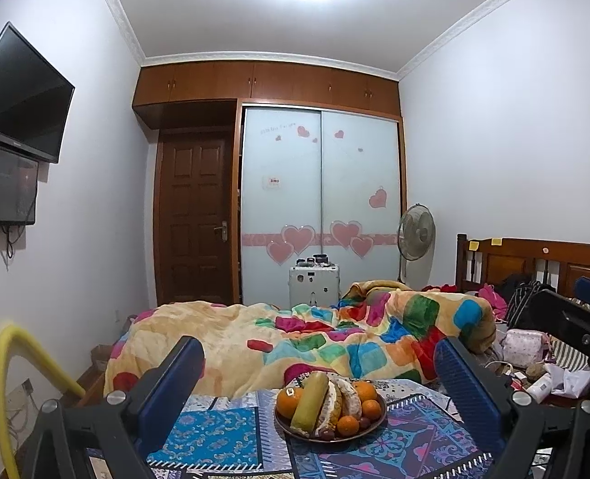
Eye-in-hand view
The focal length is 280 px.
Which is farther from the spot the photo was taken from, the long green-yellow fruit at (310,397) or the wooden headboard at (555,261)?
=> wooden headboard
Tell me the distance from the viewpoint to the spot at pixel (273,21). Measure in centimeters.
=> 169.0
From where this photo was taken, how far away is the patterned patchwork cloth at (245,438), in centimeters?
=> 35.9
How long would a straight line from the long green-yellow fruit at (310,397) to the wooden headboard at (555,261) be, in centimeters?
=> 140.3
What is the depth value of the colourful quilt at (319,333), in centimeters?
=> 94.0
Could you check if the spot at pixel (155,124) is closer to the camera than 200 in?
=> Yes.
